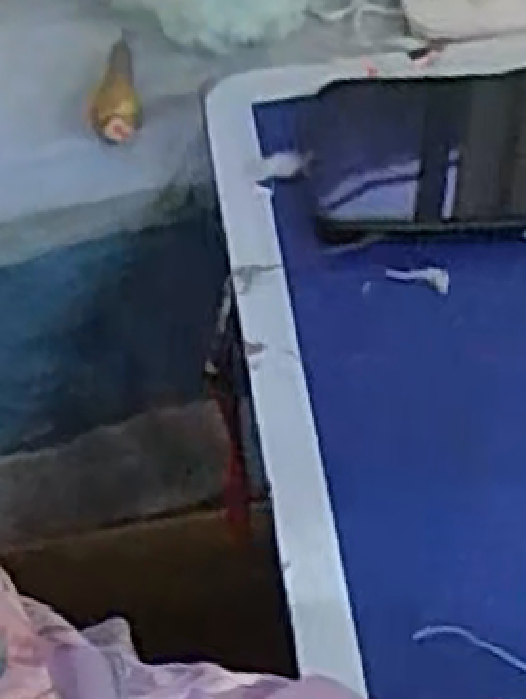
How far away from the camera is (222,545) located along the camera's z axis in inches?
29.44

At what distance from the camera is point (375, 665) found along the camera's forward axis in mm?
408

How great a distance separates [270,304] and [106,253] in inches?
4.55

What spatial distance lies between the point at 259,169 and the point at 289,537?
16.3cm

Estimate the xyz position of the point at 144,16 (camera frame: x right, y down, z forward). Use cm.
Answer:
(-5.0, -14.2, 60.9)

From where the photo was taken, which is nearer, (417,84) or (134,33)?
(417,84)

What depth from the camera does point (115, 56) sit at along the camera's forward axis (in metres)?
0.61

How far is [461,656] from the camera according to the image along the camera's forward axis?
406 mm

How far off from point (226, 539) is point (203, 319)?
0.632 feet

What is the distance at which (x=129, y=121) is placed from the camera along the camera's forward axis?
56.9cm

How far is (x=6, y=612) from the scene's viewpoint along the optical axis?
13.34 inches

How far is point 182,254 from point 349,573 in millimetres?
198

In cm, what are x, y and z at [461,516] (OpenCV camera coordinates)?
(6.6, 5.5, 43.8)

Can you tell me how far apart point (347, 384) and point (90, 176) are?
0.16 metres

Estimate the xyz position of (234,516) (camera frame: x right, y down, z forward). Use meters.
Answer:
(-0.016, 0.091, 0.730)

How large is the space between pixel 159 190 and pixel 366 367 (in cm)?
13.8

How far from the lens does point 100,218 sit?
22.45 inches

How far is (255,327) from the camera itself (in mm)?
491

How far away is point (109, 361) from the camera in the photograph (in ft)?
2.04
